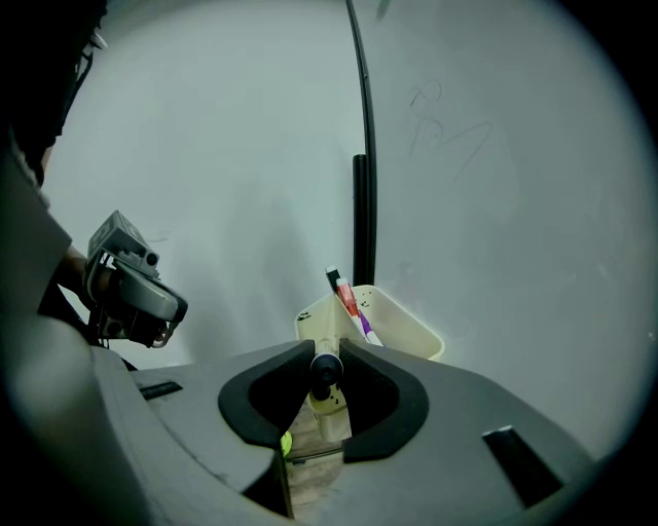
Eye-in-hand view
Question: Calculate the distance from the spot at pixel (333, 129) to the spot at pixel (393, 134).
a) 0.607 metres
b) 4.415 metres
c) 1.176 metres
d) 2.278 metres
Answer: a) 0.607 metres

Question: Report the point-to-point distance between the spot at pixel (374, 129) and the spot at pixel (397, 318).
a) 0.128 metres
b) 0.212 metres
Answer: b) 0.212 metres

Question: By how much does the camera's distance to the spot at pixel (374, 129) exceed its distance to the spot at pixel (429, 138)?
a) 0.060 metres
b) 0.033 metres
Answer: a) 0.060 metres

